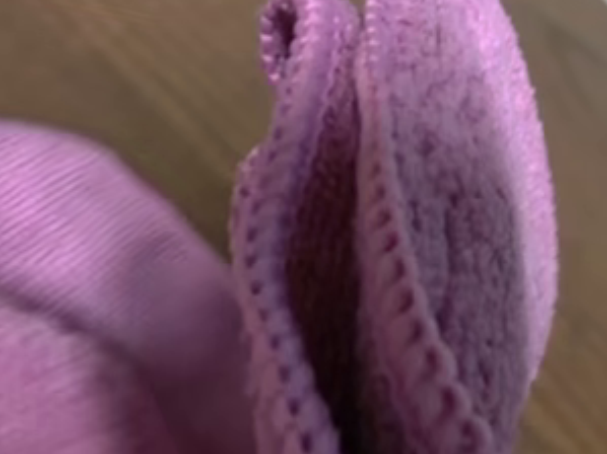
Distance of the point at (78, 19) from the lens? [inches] 10.1 in
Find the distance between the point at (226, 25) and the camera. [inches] 11.3 in
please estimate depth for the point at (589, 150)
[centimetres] 37.9 cm
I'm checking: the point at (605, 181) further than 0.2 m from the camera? Yes
